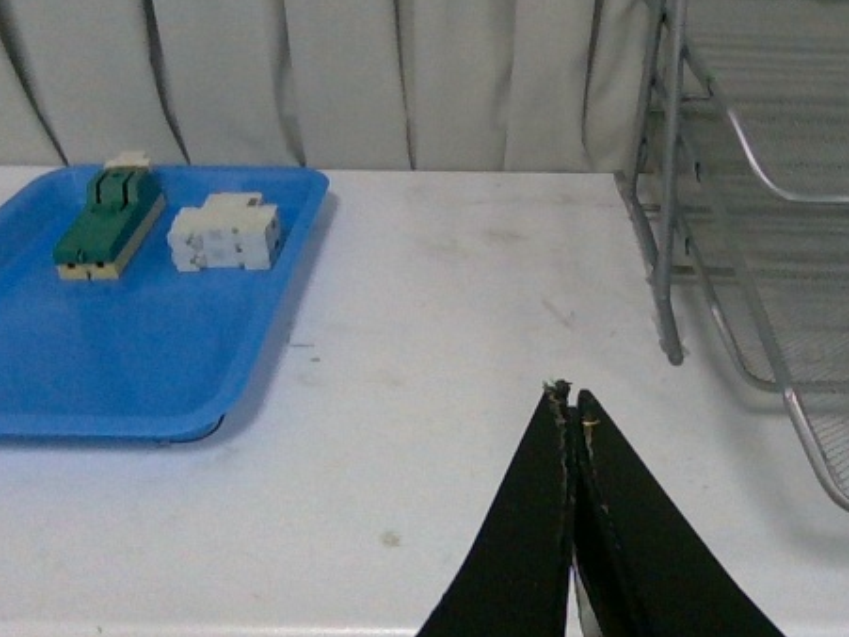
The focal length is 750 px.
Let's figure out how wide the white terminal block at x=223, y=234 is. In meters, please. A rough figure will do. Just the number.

0.09

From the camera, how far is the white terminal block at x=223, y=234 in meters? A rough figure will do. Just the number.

0.59

